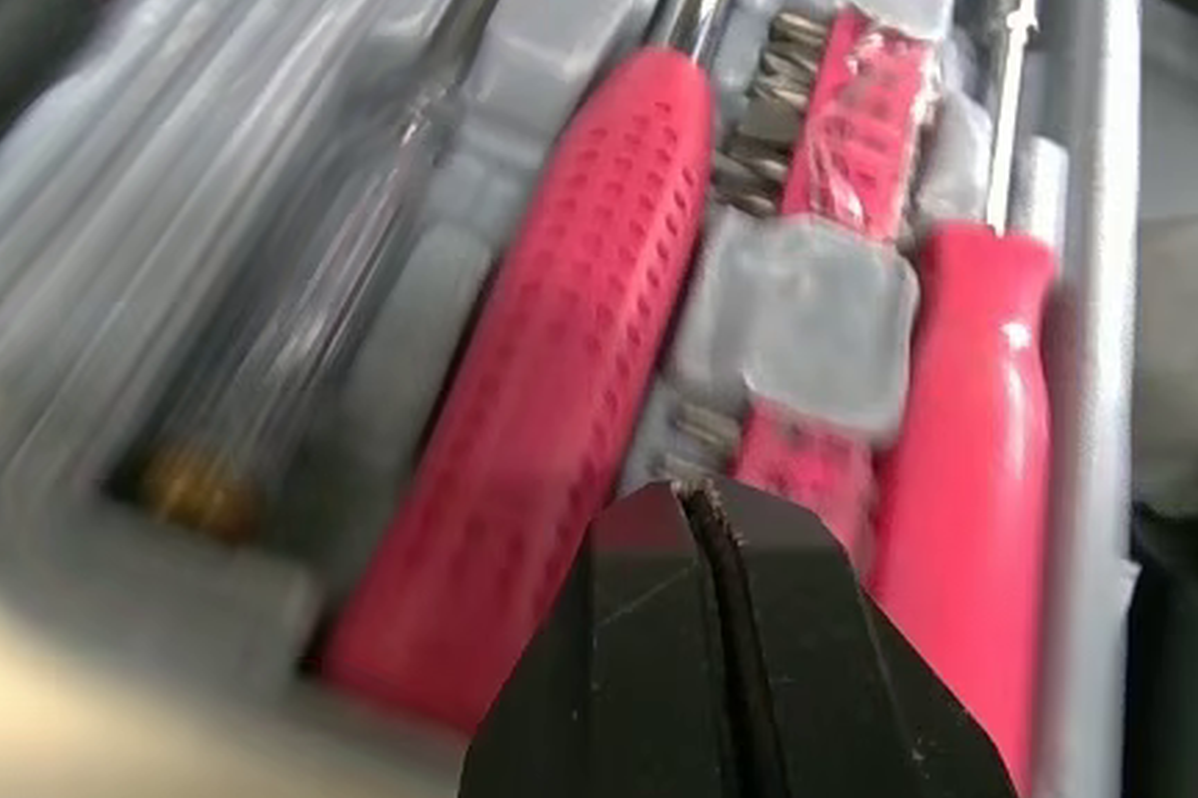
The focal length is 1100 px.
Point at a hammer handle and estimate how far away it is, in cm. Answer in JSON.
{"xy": [564, 383], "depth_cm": 12.6}
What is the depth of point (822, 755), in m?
0.061
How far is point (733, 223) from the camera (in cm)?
15.0
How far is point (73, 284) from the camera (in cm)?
11.7
